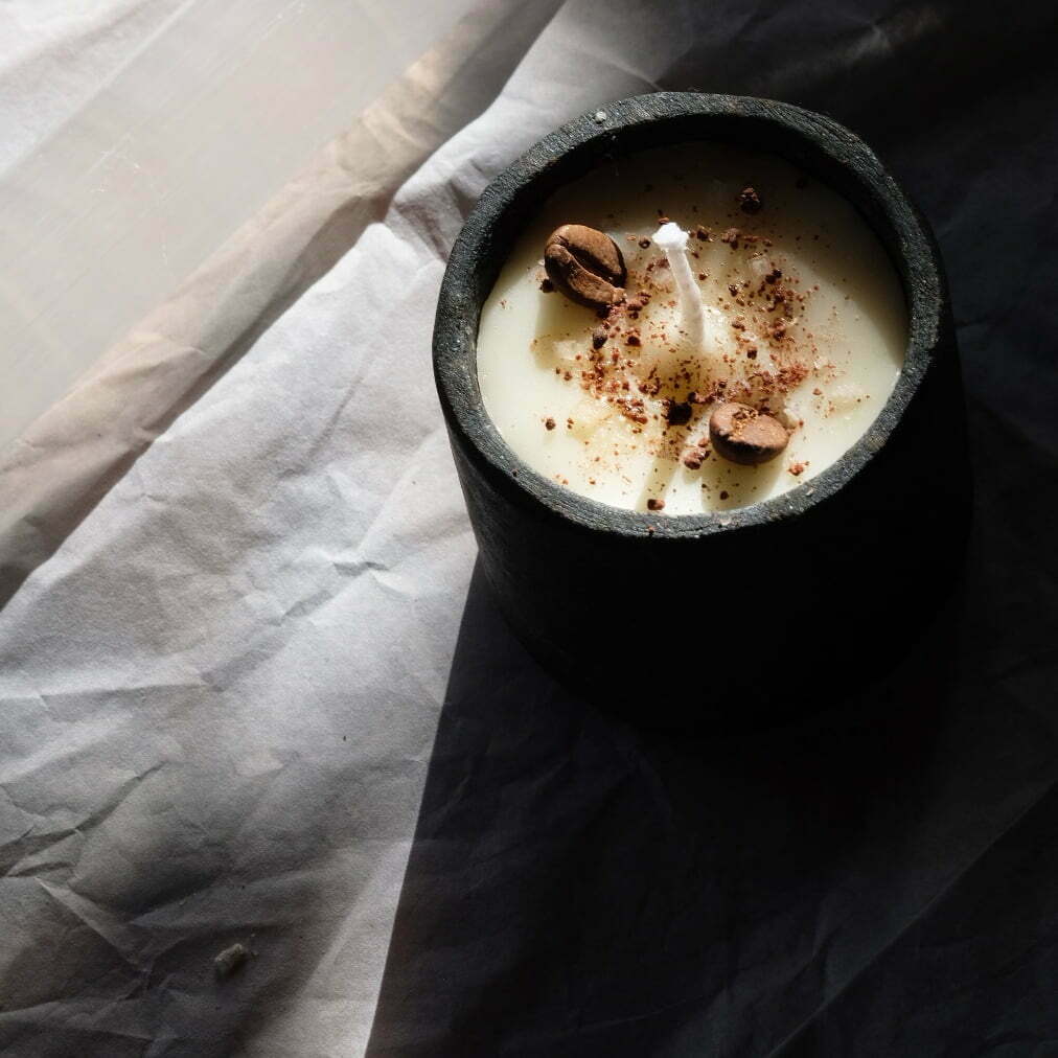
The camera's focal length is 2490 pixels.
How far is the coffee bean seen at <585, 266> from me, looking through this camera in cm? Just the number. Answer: 30.0
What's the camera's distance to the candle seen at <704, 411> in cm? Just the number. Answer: 29.6
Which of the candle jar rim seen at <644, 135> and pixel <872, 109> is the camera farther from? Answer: pixel <872, 109>
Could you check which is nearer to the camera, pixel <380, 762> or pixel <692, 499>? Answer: pixel <692, 499>
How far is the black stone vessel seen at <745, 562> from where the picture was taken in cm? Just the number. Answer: 28.3
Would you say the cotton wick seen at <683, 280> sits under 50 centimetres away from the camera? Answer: yes
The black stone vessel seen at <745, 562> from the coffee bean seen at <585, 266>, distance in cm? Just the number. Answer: 4.3
